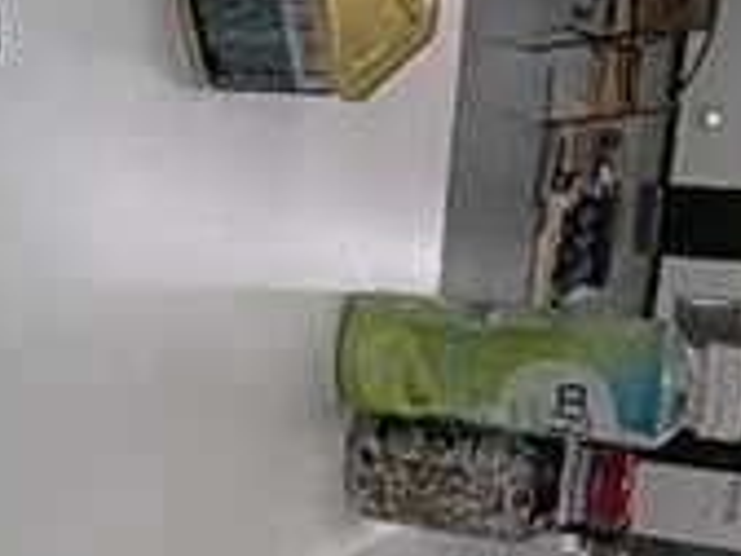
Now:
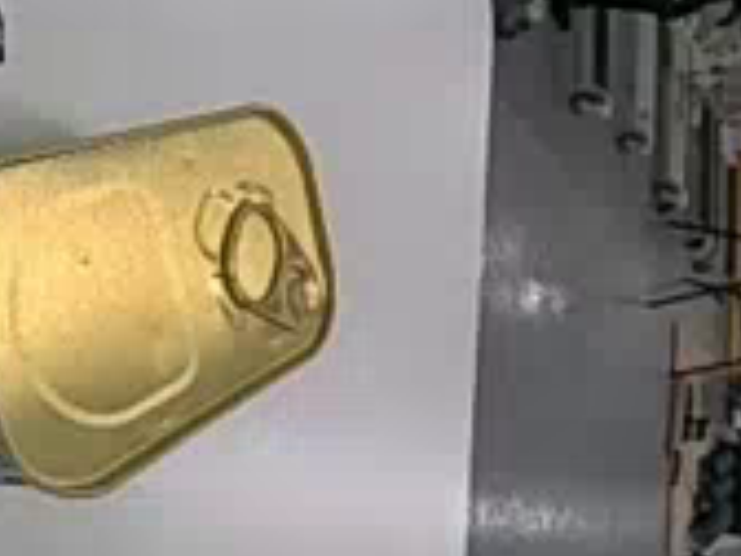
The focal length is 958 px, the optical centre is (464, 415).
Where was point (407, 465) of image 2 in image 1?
[418, 143]
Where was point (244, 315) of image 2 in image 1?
[402, 10]
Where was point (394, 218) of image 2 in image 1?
out of view
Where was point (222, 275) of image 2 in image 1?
out of view
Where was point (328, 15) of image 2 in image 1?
out of view
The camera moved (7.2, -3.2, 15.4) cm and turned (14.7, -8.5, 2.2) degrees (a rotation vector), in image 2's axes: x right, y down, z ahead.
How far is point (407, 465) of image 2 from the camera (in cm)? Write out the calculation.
Match in image 1: (418, 143)
Lens distortion: small
Without the rotation = (418, 143) rotated by (-14.7, 8.5, -2.2) degrees = (555, 395)
Parallax in x = 555 − 407 = 148 px
Pixels from centre = 555 − 464 = 91 px
Depth = (focal length × move right − pixels from centre × move ahead) / parallax = (958 × 7.2 − 91 × 15.4) / 148 = (6897.6 − 1401.4) / 148 = 5496.2 / 148 = 37.1 cm
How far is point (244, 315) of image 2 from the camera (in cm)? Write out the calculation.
Match in image 1: (402, 10)
Lens distortion: small
Without the rotation = (402, 10) rotated by (-14.7, 8.5, -2.2) degrees = (535, 277)
Parallax in x = 535 − 244 = 291 px
Pixels from centre = 535 − 464 = 71 px
Depth = (focal length × move right − pixels from centre × move ahead) / parallax = (958 × 7.2 − 71 × 15.4) / 291 = (6897.6 − 1093.4) / 291 = 5804.2 / 291 = 19.9 cm
